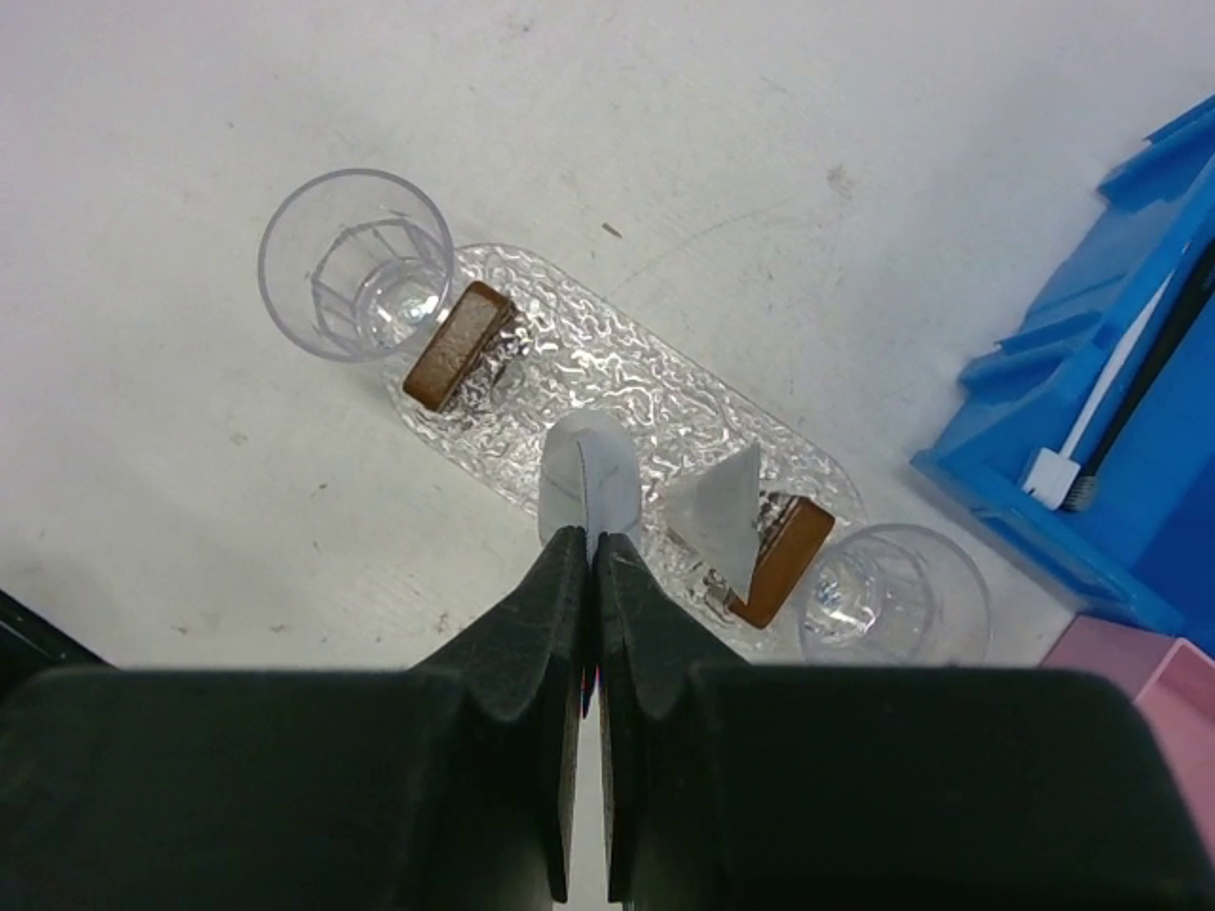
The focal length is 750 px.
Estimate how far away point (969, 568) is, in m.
0.404
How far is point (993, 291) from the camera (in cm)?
41.0
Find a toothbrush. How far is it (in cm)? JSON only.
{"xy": [1052, 473], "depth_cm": 38.8}
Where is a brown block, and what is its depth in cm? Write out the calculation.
Location: (483, 312)
Edge pixels: (417, 399), (497, 292)
Apparent size = sqrt((497 - 417)**2 + (399 - 292)**2) = 134 px
Real size ~ 5.8 cm
Depth = focal length * real size / apparent size = 750 * 5.8 / 134 = 32.5 cm
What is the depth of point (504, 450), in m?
0.401
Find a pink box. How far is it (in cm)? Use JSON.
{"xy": [1153, 665], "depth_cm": 33.4}
